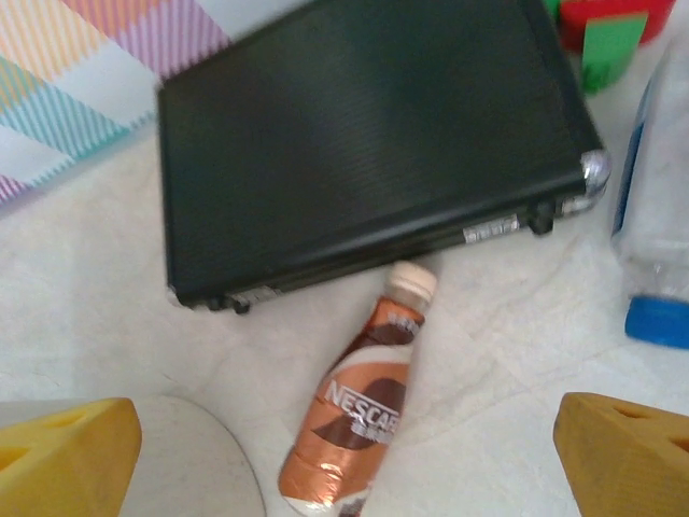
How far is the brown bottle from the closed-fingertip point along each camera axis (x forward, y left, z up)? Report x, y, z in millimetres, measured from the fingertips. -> (150, -5, -60)
